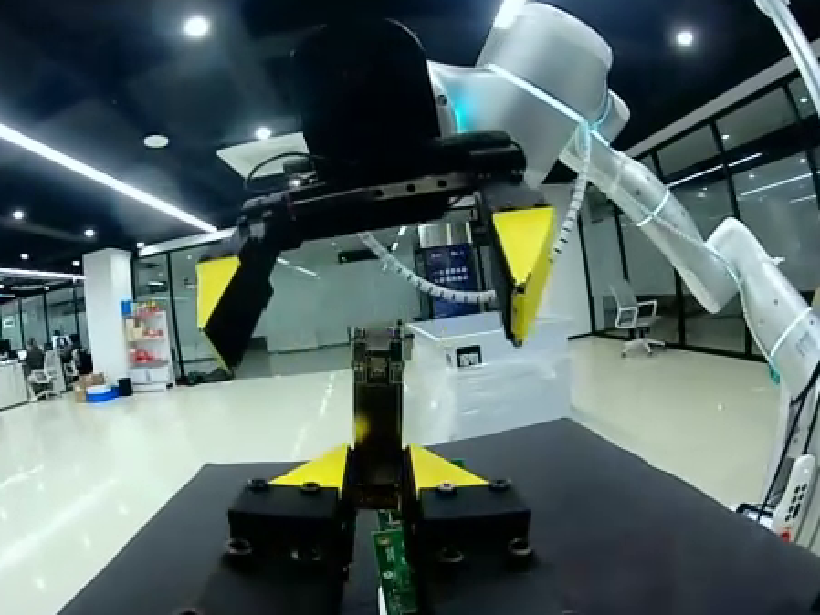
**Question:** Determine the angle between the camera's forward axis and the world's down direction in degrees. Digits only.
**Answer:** 88

